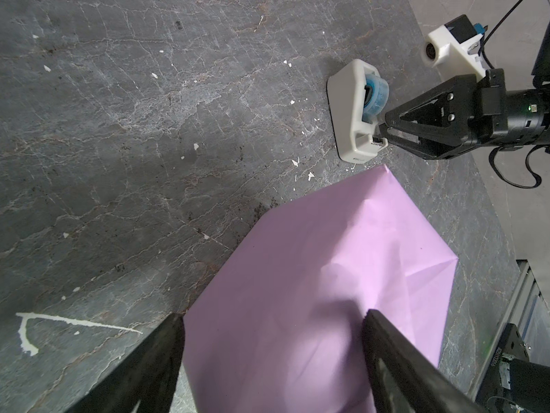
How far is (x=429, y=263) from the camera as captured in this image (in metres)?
0.12

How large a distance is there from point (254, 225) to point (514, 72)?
0.67 m

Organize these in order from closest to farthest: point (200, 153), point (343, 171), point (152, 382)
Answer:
point (152, 382), point (200, 153), point (343, 171)

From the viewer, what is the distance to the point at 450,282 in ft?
0.41

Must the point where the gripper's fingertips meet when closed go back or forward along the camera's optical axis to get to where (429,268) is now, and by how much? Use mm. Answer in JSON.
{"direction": "forward", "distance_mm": 22}

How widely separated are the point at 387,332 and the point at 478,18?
735mm

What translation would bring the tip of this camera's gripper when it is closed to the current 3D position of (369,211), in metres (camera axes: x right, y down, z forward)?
(0.045, -0.045, 0.012)

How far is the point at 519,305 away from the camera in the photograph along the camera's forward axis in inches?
19.36

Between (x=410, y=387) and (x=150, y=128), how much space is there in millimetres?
221

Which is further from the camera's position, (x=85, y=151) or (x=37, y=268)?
(x=85, y=151)

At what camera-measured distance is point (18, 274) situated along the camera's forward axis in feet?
0.46

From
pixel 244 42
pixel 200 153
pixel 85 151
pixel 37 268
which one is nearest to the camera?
pixel 37 268

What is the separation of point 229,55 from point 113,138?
14.9cm

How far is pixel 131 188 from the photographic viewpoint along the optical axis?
0.18 metres

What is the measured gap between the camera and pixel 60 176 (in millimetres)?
159

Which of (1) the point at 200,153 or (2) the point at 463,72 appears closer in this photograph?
(1) the point at 200,153

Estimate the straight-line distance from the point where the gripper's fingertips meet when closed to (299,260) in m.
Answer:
0.03

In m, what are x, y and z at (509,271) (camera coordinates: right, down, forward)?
(0.507, 0.131, 0.507)

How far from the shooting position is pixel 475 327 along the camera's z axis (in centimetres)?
39.0

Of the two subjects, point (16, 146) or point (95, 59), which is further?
point (95, 59)

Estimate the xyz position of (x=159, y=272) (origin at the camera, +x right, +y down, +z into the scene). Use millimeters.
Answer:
(-89, 47, 178)

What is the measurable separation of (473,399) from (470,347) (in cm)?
6.2

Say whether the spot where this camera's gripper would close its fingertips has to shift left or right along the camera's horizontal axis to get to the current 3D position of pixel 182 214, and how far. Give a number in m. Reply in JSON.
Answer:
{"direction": "left", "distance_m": 0.077}

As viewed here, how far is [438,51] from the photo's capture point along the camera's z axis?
26.6 cm

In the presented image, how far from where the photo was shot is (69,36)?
17.5 centimetres

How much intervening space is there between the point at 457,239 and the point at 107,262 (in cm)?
51.6

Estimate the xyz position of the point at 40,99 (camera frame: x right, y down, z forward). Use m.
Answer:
(-0.168, -0.071, 0.160)
